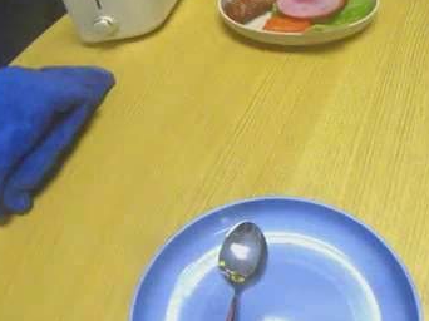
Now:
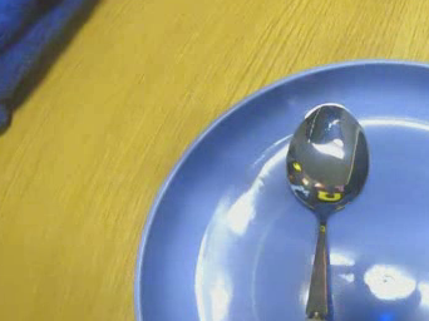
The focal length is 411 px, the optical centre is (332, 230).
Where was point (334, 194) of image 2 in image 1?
[240, 279]
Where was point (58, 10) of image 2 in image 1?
[68, 122]
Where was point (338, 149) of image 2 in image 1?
[248, 251]
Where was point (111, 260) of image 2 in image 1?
[110, 309]
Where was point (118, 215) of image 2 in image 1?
[115, 282]
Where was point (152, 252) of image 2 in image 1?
[141, 306]
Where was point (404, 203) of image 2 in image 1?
[286, 284]
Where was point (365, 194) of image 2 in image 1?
[264, 278]
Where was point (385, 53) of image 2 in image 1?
[288, 182]
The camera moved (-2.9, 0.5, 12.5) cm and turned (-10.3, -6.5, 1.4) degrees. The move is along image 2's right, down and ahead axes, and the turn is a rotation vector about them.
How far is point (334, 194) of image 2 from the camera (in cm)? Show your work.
In image 1: (240, 279)
Lens distortion: too large to triangulate
Depth by eye ~ 16.2 cm
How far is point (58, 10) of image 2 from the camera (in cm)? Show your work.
In image 1: (68, 122)
Lens distortion: too large to triangulate
Depth by eye ~ 19.1 cm
